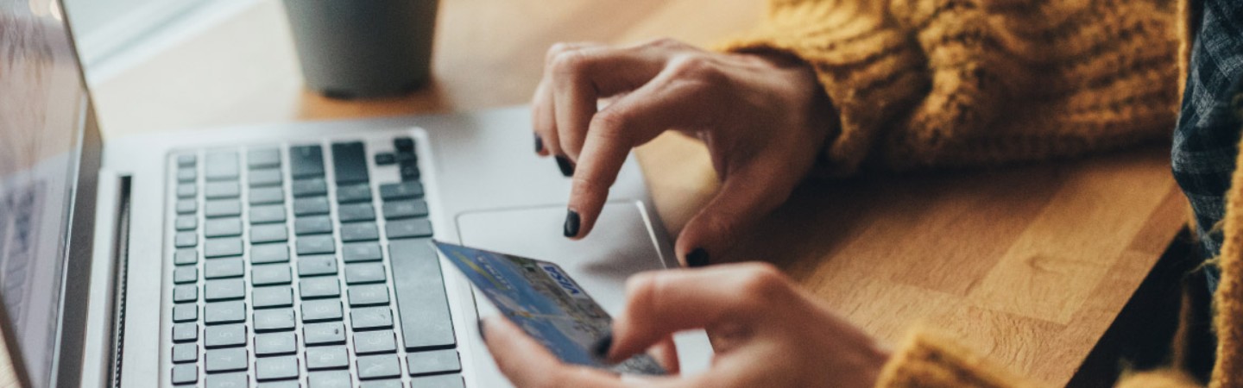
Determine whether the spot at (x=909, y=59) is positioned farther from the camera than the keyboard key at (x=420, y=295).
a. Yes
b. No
a
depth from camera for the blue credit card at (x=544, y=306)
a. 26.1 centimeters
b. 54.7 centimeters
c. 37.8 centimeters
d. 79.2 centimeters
b
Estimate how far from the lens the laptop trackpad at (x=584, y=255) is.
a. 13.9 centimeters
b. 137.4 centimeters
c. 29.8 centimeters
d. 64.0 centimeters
d
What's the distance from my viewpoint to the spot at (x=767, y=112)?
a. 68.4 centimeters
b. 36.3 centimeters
a
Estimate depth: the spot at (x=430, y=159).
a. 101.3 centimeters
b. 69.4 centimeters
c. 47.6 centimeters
b
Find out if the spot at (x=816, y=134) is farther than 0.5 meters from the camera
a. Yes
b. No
a
